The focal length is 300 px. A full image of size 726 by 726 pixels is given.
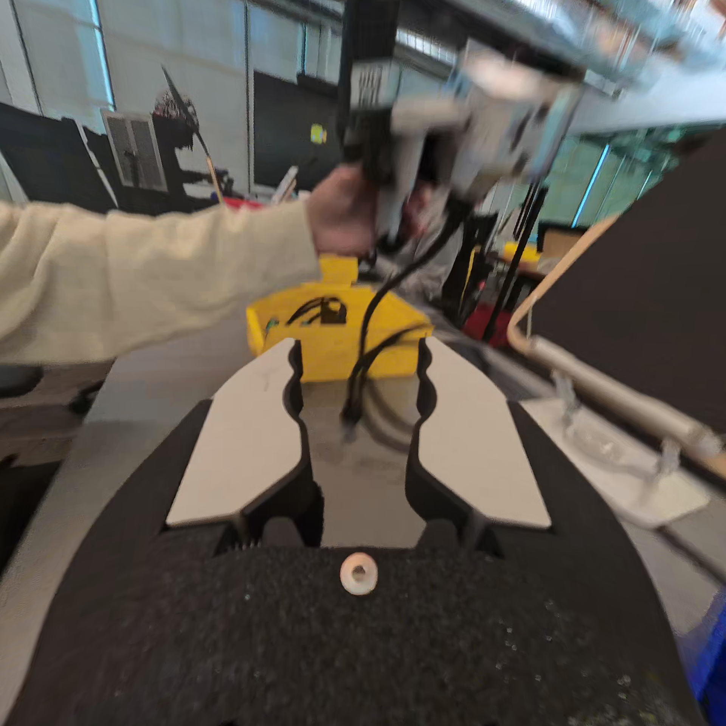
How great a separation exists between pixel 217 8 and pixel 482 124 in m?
5.614

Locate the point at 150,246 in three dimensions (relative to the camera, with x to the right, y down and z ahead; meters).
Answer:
(-0.197, -0.108, 0.282)

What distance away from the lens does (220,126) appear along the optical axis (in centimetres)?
412.5

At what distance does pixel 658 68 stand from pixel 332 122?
4.307m

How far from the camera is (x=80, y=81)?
11.617 ft

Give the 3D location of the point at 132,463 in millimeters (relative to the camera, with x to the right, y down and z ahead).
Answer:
(-233, 102, 308)

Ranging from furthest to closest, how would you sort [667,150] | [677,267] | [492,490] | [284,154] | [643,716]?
1. [667,150]
2. [284,154]
3. [677,267]
4. [492,490]
5. [643,716]

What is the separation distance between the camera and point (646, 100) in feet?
13.299

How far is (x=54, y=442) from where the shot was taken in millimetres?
1087

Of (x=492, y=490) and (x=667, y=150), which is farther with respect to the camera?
(x=667, y=150)

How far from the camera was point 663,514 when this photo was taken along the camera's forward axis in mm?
363

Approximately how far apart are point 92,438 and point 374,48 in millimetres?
465

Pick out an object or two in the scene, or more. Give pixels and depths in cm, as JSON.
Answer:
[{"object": "yellow bin", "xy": [334, 349], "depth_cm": 47.1}]

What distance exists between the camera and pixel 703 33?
2.918m

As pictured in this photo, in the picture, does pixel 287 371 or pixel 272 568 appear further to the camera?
pixel 287 371

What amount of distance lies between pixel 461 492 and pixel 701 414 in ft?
1.227

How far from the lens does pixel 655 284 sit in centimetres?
36.7

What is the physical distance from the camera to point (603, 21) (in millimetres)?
3280
